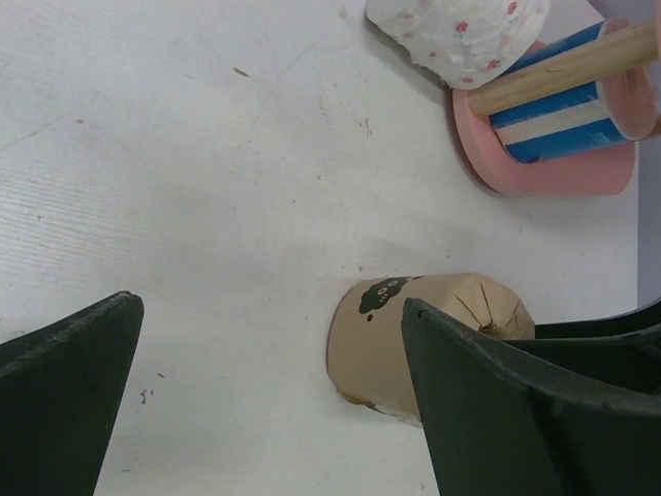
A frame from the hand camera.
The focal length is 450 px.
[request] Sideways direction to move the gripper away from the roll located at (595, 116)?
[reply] left
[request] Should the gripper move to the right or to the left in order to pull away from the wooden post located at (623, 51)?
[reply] left
